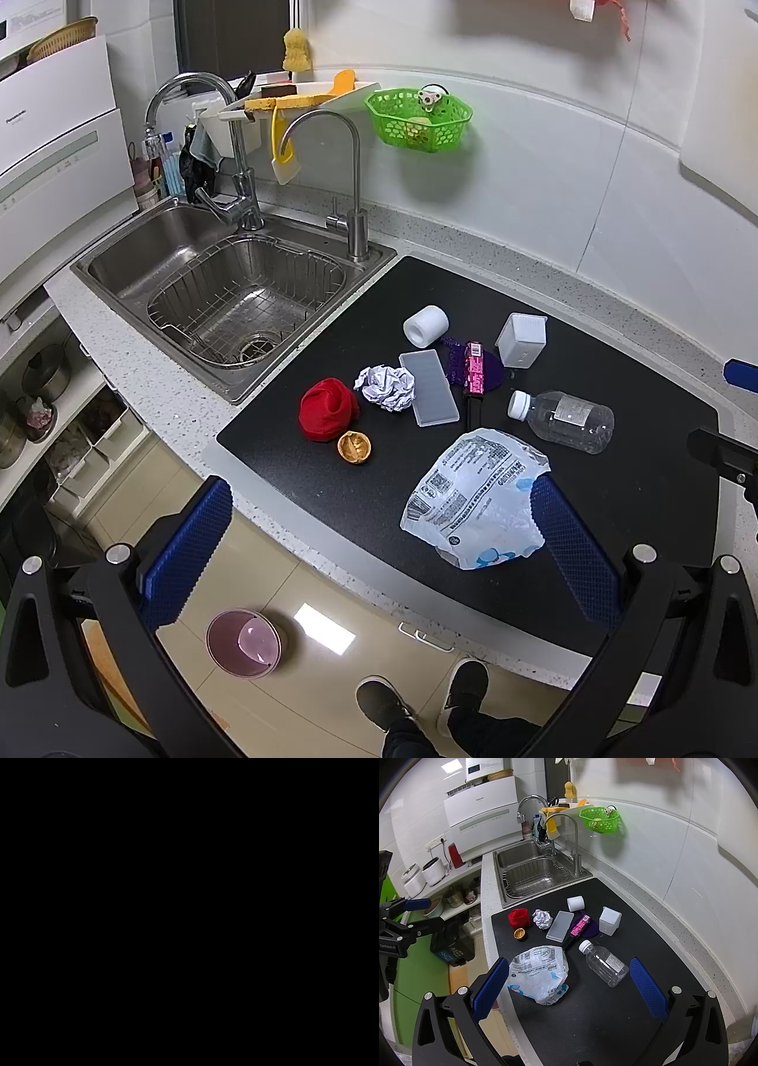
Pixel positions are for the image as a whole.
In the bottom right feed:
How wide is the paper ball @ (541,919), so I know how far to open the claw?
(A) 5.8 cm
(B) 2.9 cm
A

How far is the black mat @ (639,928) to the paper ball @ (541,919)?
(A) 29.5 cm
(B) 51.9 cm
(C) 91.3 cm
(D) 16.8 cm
A

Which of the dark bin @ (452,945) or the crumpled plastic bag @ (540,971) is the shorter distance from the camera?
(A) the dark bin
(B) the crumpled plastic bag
B

